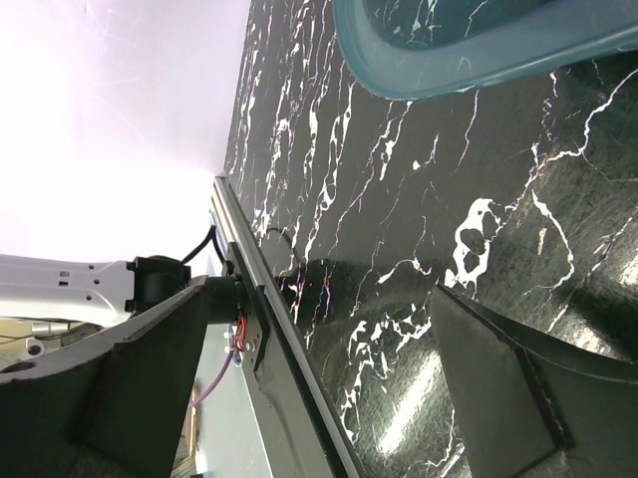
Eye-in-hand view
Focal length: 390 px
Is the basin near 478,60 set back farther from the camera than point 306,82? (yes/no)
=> no
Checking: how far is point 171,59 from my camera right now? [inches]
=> It's roughly 23.8 in from the lens.
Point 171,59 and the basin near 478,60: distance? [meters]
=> I'd say 0.629 m.
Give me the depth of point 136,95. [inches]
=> 24.3 in, roughly.
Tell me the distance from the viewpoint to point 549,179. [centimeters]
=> Estimated at 15.6 cm.
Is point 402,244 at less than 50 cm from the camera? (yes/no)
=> yes
